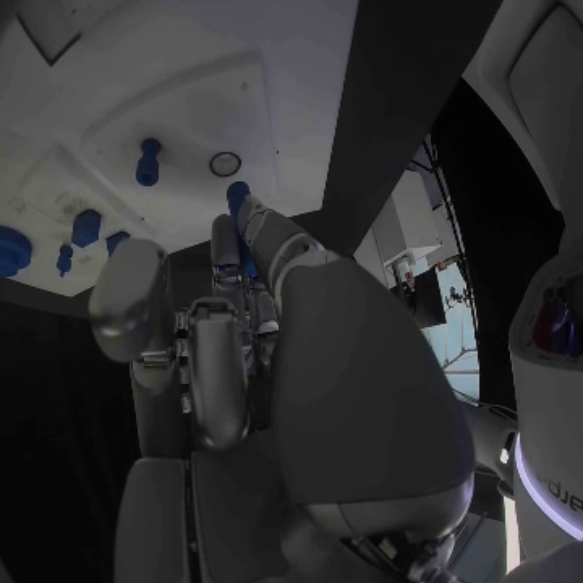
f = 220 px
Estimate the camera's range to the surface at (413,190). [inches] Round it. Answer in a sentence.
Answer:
As far as I can tell, the surface at (413,190) is 61 inches from the camera.
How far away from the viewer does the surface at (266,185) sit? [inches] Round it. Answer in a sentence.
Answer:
The surface at (266,185) sits 7 inches from the camera.
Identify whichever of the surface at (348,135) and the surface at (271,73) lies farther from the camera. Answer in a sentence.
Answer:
Between the surface at (348,135) and the surface at (271,73), the one lying at greater depth is the surface at (348,135).
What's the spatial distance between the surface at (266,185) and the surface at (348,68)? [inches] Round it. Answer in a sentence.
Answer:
The surface at (348,68) lies at a distance from the surface at (266,185) of about 4 inches.
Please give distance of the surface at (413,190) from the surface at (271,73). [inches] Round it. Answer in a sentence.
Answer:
The surface at (413,190) and the surface at (271,73) are 73 inches apart.
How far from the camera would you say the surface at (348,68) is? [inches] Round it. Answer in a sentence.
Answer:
As far as I can tell, the surface at (348,68) is 4 inches from the camera.
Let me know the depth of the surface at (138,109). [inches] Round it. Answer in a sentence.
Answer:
As far as I can tell, the surface at (138,109) is 3 inches from the camera.
